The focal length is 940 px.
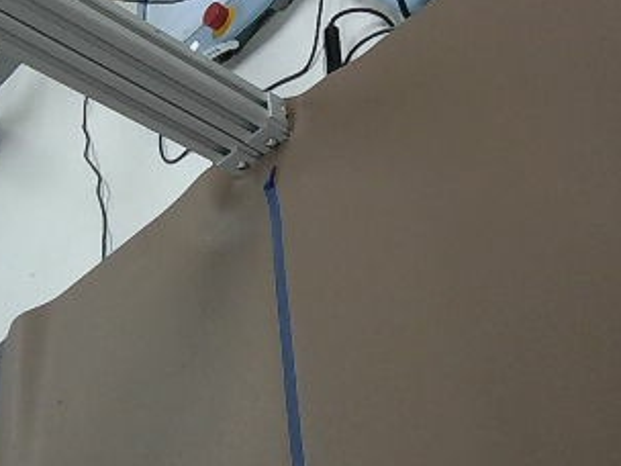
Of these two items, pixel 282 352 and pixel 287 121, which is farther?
pixel 287 121

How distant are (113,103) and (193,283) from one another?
15.8 centimetres

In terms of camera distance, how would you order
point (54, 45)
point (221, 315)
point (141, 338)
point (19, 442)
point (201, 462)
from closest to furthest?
point (54, 45)
point (201, 462)
point (221, 315)
point (141, 338)
point (19, 442)

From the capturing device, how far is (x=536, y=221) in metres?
0.504

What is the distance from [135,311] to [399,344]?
0.973 ft

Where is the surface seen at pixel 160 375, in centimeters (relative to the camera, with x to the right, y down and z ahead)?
(-11.2, 10.6, 71.2)

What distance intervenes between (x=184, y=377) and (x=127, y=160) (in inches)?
19.32

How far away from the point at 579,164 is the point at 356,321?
0.164 m

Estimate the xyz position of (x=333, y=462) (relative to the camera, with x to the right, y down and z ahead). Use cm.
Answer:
(1.3, 13.0, 55.0)

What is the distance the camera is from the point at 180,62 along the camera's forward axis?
627 millimetres

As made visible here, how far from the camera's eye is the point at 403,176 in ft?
1.938

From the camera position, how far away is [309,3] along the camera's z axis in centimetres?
94.5

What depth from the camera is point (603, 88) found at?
1.645ft

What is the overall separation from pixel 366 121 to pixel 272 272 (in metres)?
0.122

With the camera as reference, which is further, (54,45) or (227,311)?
(227,311)

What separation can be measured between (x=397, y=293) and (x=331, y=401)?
0.075 meters

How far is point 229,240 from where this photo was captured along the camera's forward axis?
707 mm

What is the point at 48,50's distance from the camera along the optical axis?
0.595 m

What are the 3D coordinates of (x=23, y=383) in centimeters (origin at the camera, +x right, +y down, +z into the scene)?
(-26.3, 13.7, 86.9)

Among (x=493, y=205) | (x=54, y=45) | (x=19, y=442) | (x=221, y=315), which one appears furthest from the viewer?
(x=19, y=442)

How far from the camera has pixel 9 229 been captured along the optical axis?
1.316 m

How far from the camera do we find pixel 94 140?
121.4 centimetres

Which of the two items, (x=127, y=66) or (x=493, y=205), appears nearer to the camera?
(x=493, y=205)
